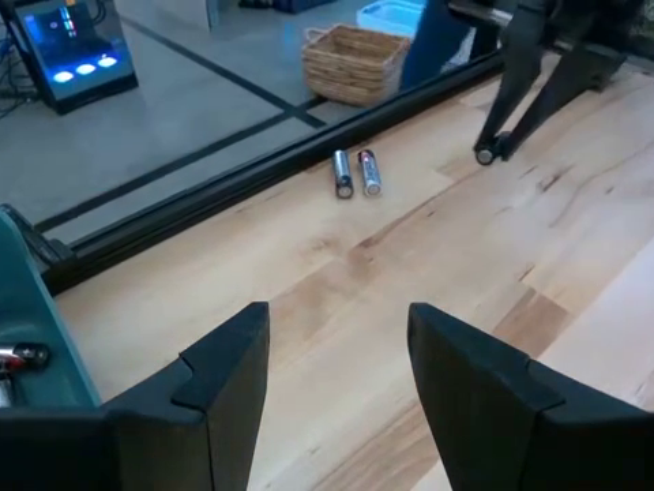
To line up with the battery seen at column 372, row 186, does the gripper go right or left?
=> Right.
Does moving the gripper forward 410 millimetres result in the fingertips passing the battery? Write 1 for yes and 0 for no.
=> 1
